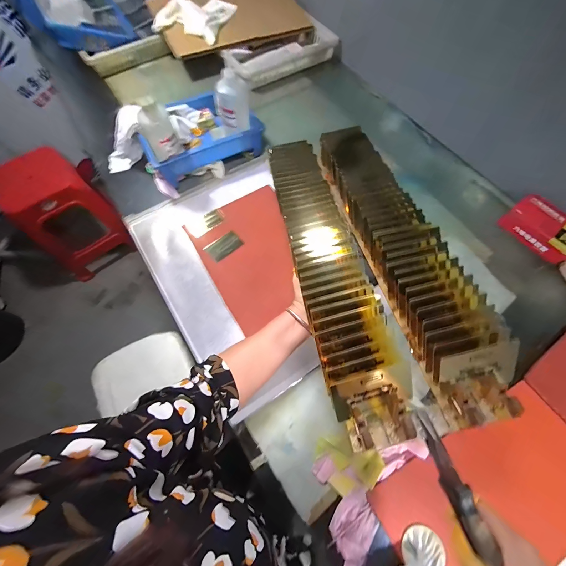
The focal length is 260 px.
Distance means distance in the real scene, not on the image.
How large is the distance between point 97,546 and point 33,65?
1.87 meters

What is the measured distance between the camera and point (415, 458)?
447mm

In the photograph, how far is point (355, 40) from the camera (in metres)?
1.19

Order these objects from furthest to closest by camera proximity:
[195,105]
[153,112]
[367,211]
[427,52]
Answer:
[427,52]
[195,105]
[153,112]
[367,211]

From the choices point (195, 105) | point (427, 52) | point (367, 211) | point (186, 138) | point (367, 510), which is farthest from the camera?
point (427, 52)

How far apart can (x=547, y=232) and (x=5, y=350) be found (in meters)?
2.22

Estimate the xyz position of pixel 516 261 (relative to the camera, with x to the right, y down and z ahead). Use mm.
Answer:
(611, -56, 681)

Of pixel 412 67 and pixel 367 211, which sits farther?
pixel 412 67

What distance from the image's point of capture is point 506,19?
101.6cm

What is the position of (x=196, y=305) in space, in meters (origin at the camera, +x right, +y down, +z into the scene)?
(-0.195, 0.051, 0.580)

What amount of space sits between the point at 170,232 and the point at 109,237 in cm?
100.6

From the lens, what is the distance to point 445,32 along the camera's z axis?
111.6cm

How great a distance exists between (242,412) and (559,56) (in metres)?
1.62

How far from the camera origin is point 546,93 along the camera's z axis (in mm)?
1027

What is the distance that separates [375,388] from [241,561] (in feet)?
0.57

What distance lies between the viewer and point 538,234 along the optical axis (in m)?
0.63

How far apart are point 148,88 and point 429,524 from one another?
4.767 feet

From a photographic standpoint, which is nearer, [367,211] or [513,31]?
[367,211]

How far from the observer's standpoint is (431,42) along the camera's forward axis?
3.777 ft

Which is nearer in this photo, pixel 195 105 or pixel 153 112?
pixel 153 112

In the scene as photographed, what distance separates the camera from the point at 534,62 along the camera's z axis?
102.3cm

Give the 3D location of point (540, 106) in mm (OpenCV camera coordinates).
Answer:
(1037, -712, 1052)

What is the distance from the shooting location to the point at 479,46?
1098 millimetres
